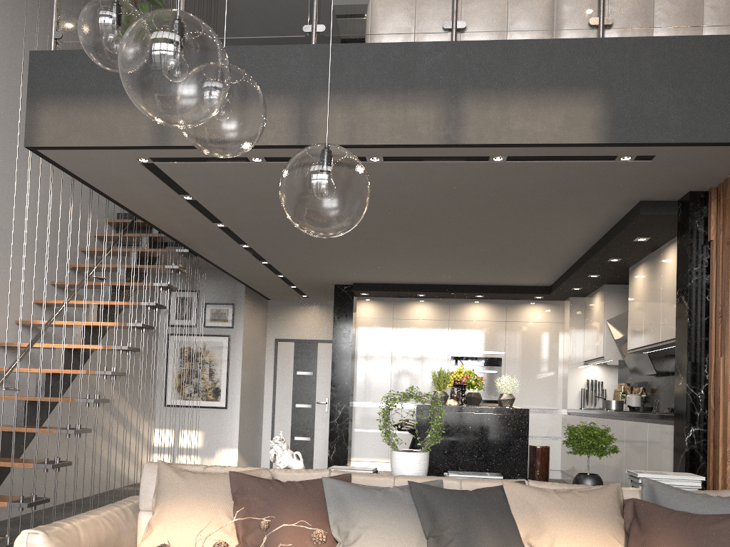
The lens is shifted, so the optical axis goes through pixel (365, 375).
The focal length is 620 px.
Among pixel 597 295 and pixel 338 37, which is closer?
pixel 597 295

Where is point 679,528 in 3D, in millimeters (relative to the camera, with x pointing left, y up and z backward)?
(-1260, -618, -2504)

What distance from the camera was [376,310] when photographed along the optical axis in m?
8.32

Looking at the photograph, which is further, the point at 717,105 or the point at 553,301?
the point at 553,301

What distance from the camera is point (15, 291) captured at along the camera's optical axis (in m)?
5.55

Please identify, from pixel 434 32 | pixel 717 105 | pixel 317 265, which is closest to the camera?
pixel 717 105

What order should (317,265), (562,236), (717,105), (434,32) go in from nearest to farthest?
1. (717,105)
2. (434,32)
3. (562,236)
4. (317,265)

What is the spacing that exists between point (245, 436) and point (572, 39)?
646 centimetres

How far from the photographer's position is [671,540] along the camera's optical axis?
2479mm

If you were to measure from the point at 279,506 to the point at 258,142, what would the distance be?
2.15m

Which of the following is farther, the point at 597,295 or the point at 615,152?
the point at 597,295

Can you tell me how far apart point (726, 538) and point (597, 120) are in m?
2.31

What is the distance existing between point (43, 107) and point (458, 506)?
342cm

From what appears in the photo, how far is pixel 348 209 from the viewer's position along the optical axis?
1.56 m

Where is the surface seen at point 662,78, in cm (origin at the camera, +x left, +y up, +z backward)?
(-164, 163, -344)

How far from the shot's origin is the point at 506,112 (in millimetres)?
3516

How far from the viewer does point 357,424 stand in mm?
8285

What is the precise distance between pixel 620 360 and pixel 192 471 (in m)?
5.36

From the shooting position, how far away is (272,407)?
9.48m

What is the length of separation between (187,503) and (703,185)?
372 cm

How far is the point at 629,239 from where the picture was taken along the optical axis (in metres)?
5.04

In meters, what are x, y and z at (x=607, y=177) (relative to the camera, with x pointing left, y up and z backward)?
(-1.54, 1.26, -3.97)

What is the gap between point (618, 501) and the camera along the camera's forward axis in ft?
9.35
